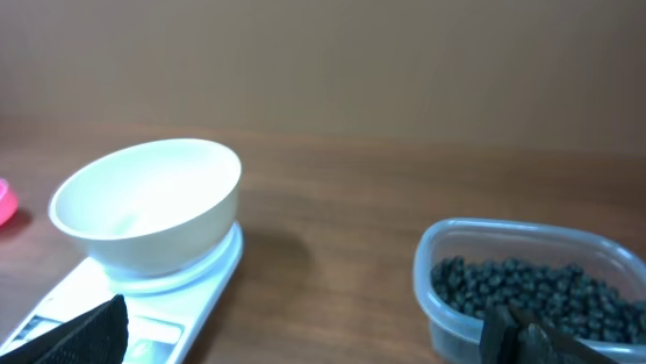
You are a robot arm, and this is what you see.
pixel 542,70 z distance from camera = 52.2 centimetres
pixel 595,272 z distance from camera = 30.4 centimetres
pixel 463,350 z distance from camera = 26.6 centimetres
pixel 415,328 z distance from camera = 32.3 centimetres
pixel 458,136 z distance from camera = 59.9 centimetres
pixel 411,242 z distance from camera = 41.7 centimetres
